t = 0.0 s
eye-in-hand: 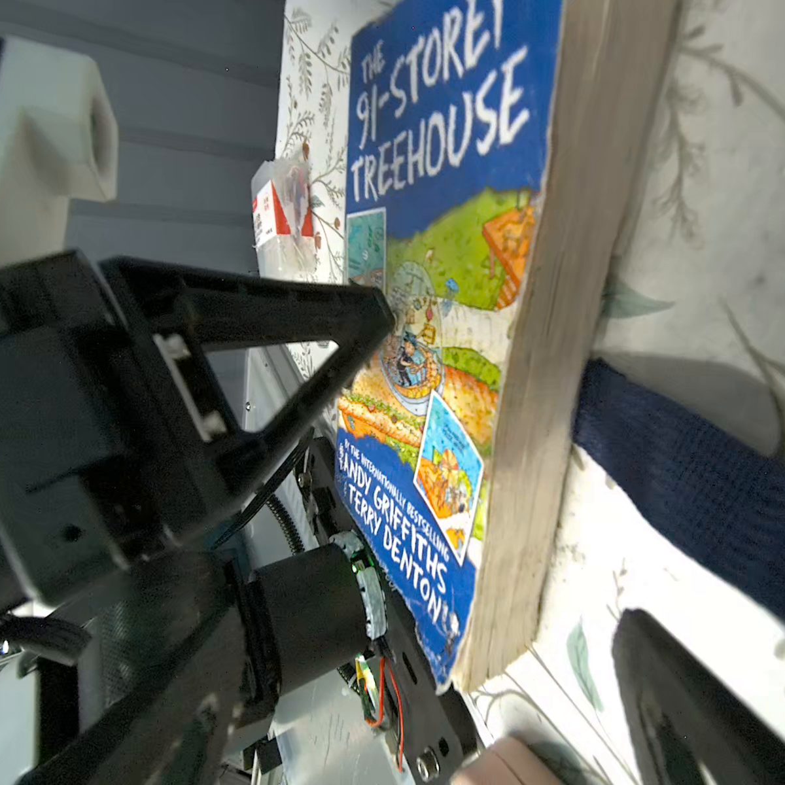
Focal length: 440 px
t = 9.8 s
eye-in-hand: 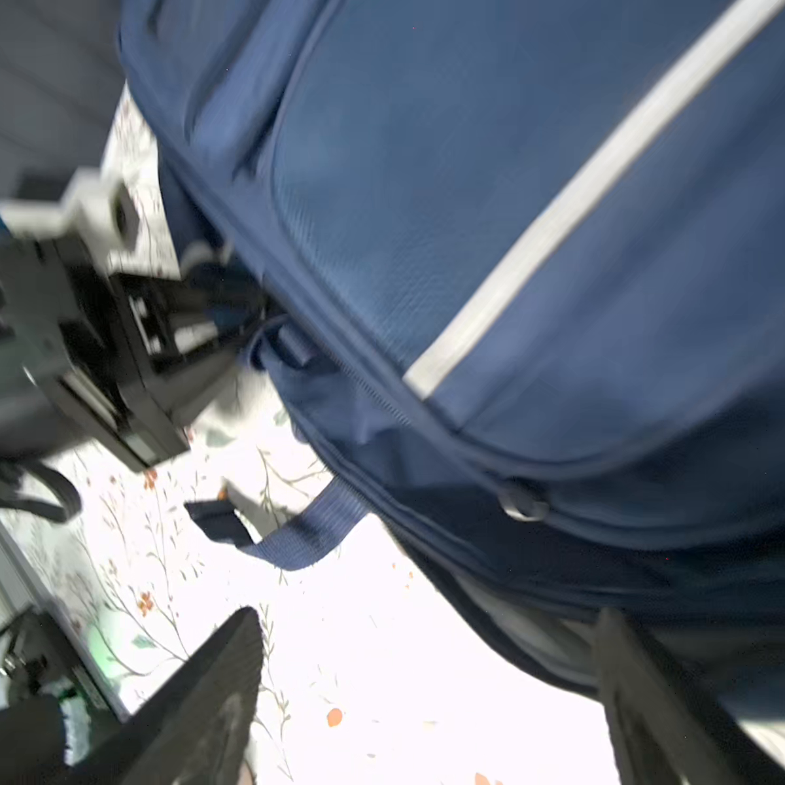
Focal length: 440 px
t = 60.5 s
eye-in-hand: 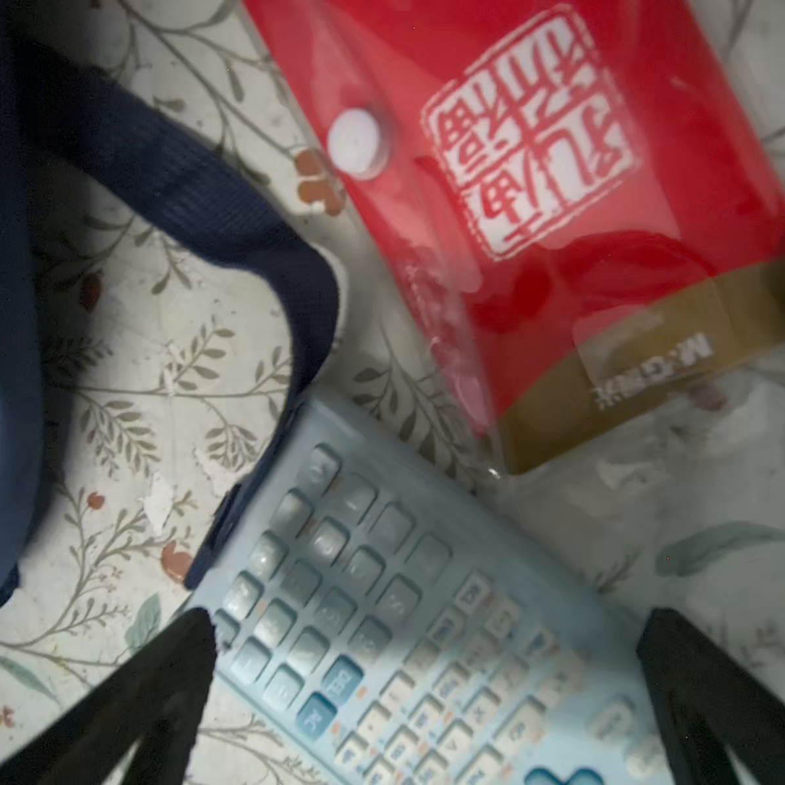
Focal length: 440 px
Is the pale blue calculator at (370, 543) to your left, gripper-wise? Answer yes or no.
Yes.
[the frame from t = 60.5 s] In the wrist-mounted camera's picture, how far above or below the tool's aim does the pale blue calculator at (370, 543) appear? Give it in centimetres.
Up by 0.6 centimeters.
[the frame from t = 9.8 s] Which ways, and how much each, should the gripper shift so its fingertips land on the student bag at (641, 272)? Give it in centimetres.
Right by 4.8 centimeters, up by 6.3 centimeters, forward by 3.8 centimeters.
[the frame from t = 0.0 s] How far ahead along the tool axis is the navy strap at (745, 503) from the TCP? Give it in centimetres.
About 1.0 centimeters.
